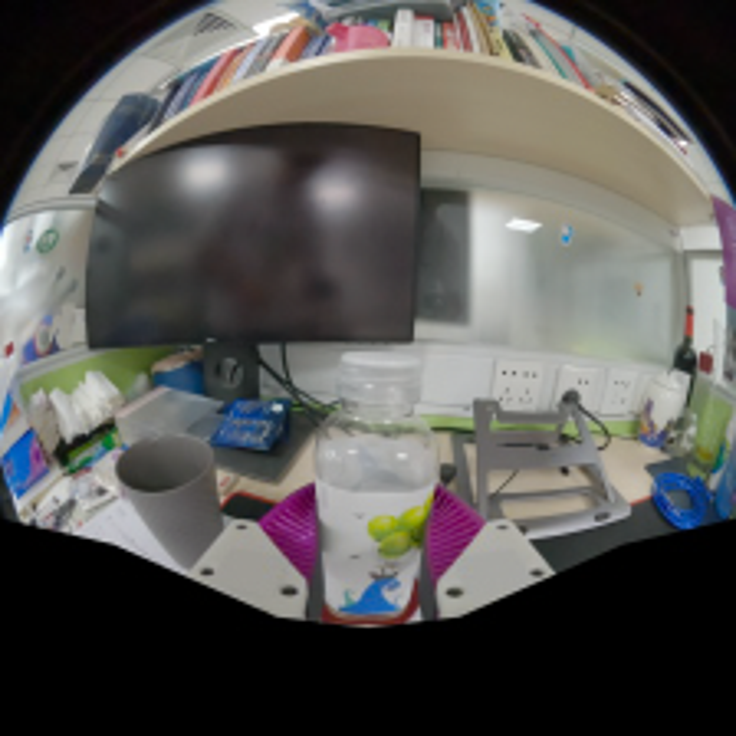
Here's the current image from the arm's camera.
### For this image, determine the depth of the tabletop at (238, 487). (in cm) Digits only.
29.4

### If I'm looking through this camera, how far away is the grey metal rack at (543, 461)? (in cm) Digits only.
28.5

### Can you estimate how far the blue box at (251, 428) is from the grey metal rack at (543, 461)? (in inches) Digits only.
14.9

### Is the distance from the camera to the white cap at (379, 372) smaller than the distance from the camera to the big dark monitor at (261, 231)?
yep

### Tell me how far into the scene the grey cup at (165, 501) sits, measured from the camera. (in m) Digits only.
0.126

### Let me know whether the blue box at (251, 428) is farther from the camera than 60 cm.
nope

